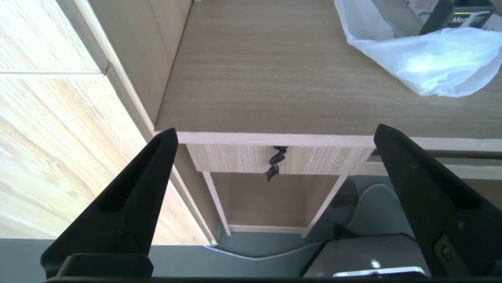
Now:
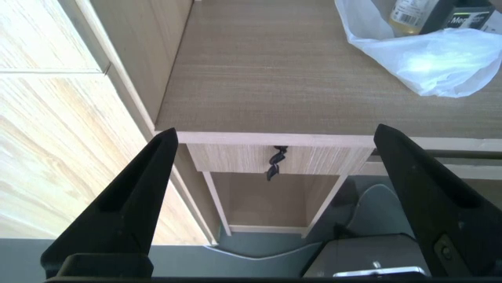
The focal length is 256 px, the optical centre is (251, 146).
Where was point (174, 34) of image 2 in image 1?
[174, 34]
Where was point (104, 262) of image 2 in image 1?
on the gripper
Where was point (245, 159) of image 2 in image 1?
[244, 160]
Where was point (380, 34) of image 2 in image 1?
[380, 35]
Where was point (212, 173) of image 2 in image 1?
[211, 173]
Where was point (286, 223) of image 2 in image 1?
[286, 223]
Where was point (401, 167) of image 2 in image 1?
on the gripper
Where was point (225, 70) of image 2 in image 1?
[225, 70]
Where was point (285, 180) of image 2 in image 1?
[284, 180]
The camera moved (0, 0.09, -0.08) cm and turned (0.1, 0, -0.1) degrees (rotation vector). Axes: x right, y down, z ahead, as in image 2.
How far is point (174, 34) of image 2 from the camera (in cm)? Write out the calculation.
Match in image 1: (174, 34)
Lens distortion: small
Without the rotation = (174, 34) rotated by (-0.1, 0, 0.1) degrees = (174, 34)
Disparity in x = 174 − 174 = 0 px, too small to triangulate
Estimated depth ≈ 41.9 cm
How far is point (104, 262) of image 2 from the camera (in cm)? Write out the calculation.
Match in image 1: it moves with the camera, so can't triangulate
Estimated depth ≈ 6.6 cm
